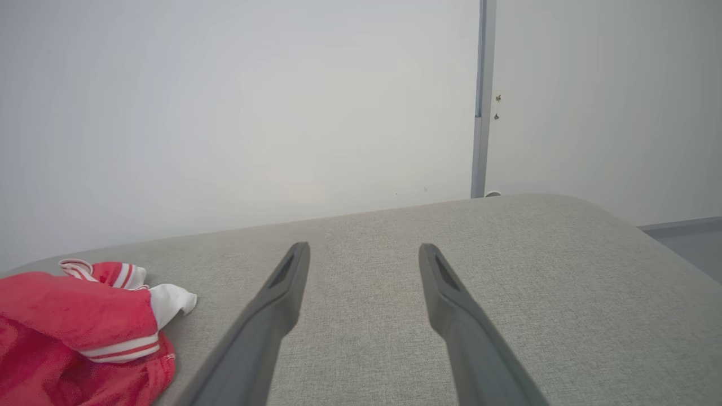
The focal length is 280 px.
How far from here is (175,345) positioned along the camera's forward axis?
0.253 m

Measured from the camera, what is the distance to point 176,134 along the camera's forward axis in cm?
53.7

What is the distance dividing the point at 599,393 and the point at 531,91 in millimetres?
581

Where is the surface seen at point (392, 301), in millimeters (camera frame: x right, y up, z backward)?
(31, -95, -266)

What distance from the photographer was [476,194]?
0.645 metres

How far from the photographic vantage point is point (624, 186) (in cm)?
69.4

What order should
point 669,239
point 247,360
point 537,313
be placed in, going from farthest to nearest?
point 669,239 > point 537,313 > point 247,360

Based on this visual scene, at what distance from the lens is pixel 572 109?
604 millimetres

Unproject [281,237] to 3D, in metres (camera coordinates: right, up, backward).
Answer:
(-0.114, -0.052, -0.405)

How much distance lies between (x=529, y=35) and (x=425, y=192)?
368 millimetres

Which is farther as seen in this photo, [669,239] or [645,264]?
[669,239]

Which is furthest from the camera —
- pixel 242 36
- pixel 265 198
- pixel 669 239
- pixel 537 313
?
pixel 669 239

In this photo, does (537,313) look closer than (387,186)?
Yes

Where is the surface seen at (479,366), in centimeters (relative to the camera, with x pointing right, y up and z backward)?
(2.7, -3.7, -6.3)

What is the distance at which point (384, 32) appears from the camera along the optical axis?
0.483 m

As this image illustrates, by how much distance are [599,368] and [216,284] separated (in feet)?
1.185

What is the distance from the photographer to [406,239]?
35.6 centimetres

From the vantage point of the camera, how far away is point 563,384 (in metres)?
0.184

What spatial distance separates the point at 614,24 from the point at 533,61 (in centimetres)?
18.0

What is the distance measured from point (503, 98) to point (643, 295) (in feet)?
1.518

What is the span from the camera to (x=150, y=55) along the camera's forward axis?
478 mm

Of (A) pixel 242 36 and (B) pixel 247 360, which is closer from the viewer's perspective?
(B) pixel 247 360

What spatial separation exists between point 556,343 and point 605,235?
0.194 meters
